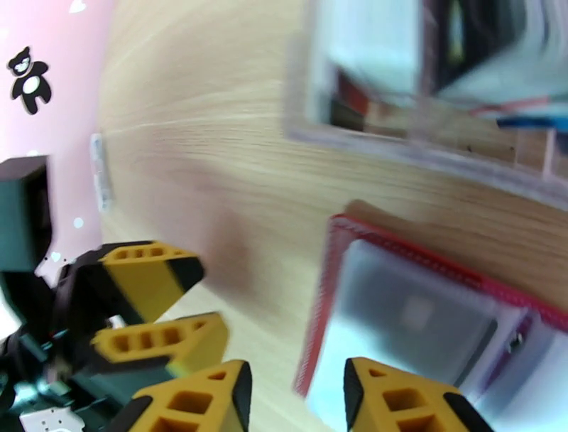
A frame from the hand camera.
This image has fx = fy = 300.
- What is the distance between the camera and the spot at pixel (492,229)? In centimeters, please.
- 7.5 centimeters
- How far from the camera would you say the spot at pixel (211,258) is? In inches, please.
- 7.3 inches
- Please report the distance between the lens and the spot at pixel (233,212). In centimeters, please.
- 15.9 centimeters
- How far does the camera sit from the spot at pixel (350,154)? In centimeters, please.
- 10.6 centimeters
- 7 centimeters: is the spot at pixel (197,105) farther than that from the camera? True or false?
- True
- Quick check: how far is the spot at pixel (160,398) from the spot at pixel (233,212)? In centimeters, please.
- 11.1 centimeters
